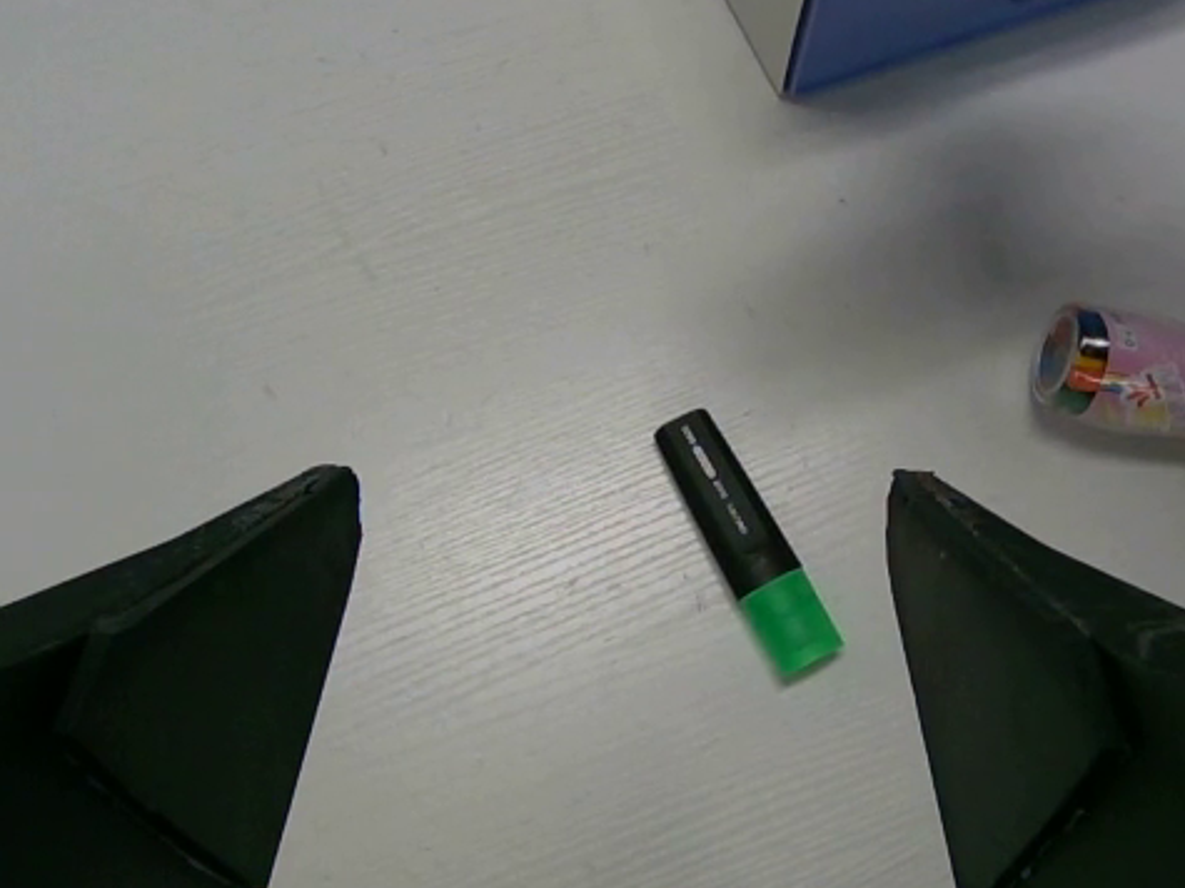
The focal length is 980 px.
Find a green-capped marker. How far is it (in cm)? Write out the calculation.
Pixel: (767, 582)
Edge pixels: (679, 420), (814, 665)
Apparent span = sqrt((814 - 679)^2 + (665 - 420)^2) = 280 px
True span: about 10.4 cm
Depth = focal length * true span / apparent span = 980 * 10.4 / 280 = 36.4 cm
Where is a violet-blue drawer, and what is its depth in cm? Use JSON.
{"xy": [884, 11], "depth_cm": 42.6}
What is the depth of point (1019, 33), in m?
0.475
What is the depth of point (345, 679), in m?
0.356
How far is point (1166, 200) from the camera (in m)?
0.443
